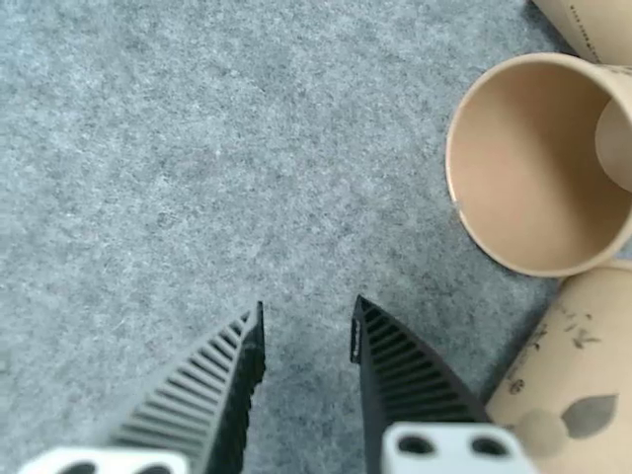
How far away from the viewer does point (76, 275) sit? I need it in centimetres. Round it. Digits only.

18

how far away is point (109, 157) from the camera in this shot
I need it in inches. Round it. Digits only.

8

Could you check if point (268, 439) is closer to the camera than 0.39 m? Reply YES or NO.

YES

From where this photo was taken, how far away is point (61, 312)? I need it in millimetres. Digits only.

182

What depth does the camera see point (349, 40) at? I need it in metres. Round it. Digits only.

0.21

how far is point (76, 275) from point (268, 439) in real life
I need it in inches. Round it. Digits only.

4

